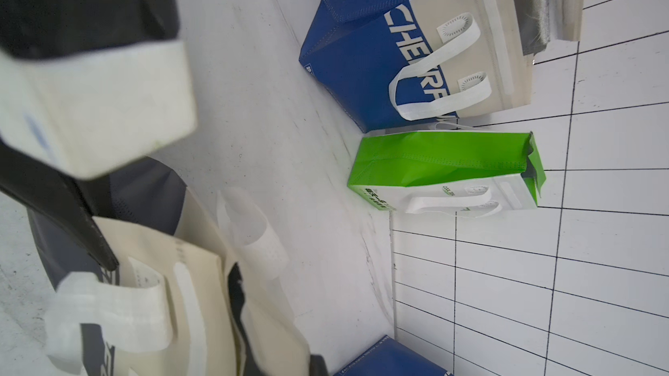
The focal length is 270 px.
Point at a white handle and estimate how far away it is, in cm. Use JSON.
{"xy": [420, 204], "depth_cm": 42.5}
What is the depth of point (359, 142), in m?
0.541
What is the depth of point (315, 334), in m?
0.514
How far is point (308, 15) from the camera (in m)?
0.430
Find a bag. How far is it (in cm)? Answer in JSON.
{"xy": [412, 49], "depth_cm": 33.2}
